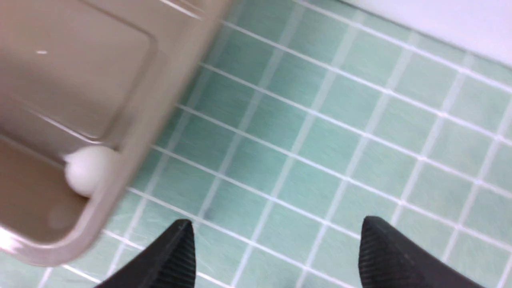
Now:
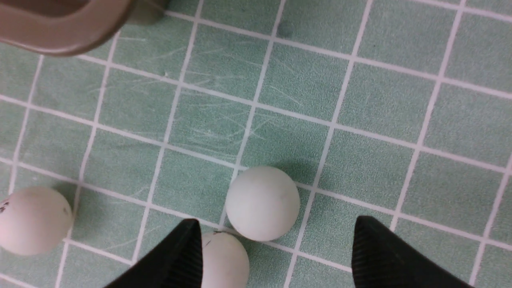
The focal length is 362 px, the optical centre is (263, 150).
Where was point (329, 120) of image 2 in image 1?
out of view
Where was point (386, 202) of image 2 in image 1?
out of view
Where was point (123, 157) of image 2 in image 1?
out of view
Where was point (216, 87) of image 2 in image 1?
hidden
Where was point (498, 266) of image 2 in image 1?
out of view
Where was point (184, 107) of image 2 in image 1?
hidden
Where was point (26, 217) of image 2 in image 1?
out of view
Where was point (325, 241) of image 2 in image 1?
out of view
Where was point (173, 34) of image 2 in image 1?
[126, 202]
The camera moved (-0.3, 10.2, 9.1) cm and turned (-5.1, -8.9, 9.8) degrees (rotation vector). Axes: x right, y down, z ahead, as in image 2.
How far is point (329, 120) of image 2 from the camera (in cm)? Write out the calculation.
Match in image 1: out of view, so can't triangulate
Estimated depth: about 21.3 cm
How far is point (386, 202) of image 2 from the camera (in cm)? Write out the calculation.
Match in image 1: out of view, so can't triangulate
Estimated depth: about 20.8 cm
